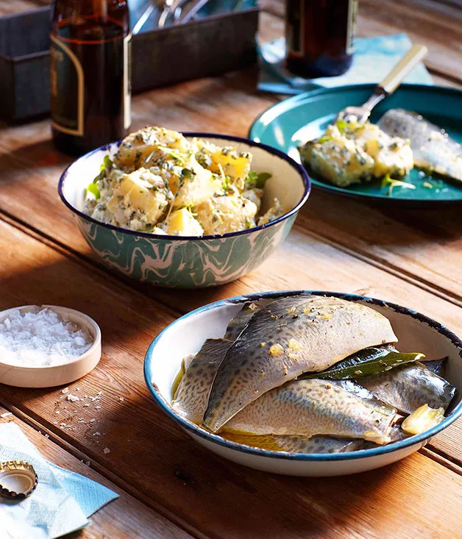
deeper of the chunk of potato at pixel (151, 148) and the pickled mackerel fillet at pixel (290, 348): chunk of potato
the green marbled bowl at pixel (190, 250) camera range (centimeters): 85.2
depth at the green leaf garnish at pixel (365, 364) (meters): 0.754
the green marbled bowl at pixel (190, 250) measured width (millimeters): 155
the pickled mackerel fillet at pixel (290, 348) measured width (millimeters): 48
